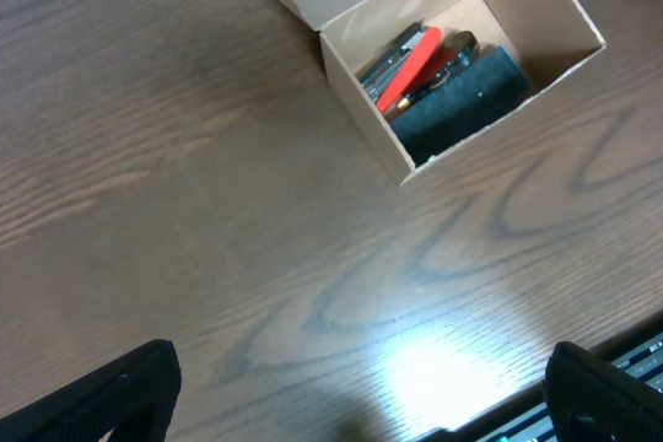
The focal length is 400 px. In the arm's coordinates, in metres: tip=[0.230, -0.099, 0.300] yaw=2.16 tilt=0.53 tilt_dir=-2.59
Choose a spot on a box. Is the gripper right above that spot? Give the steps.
Box: pixel (543, 30)
Where the gripper would land: (349, 277)
Gap right in the image ≈ 0.175 m
Gap up in the image ≈ 0.233 m
Image right, in the arm's axes = (cos(yaw), sin(yaw)) = (cos(2.16), sin(2.16)) = (-0.556, 0.831)
Image up, in the arm's axes = (-sin(yaw), cos(yaw)) = (-0.831, -0.556)
Move = gap right × image right + gap up × image up = 0.175 × (-0.556, 0.831) + 0.233 × (-0.831, -0.556) = (-0.291, 0.016) m
Target = tip + move = (0.230, -0.099) + (-0.291, 0.016) = (-0.061, -0.083) m
Length of the move = √((-0.291)² + 0.016²) = 0.291 m
Lined up (within 0.02 m)? 0.291 ≥ 0.02, so no
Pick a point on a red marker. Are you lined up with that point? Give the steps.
Red marker: pixel (425, 48)
Where the gripper would land: (349, 277)
Gap right in the image ≈ 0.071 m
Gap up in the image ≈ 0.228 m
Image right, in the arm's axes = (cos(yaw), sin(yaw)) = (cos(2.16), sin(2.16)) = (-0.556, 0.831)
Image up, in the arm's axes = (-sin(yaw), cos(yaw)) = (-0.831, -0.556)
Move = gap right × image right + gap up × image up = 0.071 × (-0.556, 0.831) + 0.228 × (-0.831, -0.556) = (-0.229, -0.068) m
Target = tip + move = (0.230, -0.099) + (-0.229, -0.068) = (0.001, -0.167) m
Length of the move = √((-0.229)² + (-0.068)²) = 0.239 m
Lined up (within 0.02 m)? 0.239 ≥ 0.02, so no
